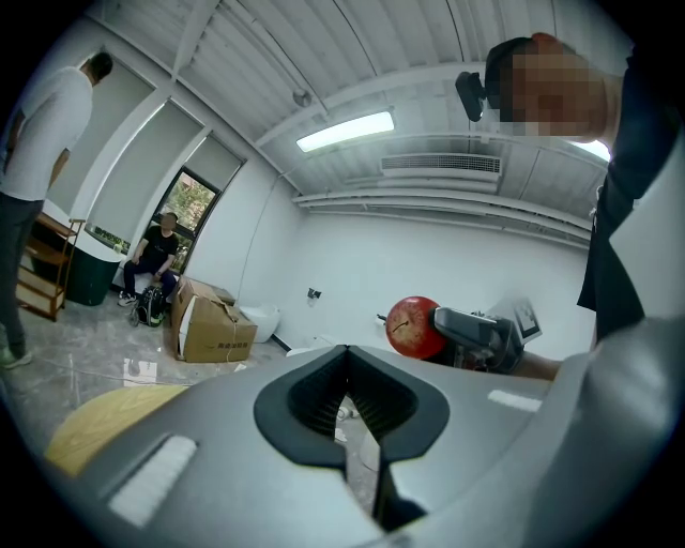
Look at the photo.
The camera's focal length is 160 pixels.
Do you have the apple in sight? Answer: yep
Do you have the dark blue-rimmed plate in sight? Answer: nope
Give the depth of the spot at pixel <225, 272> relative to the camera. [cm] Tell me briefly. Answer: Around 225 centimeters.
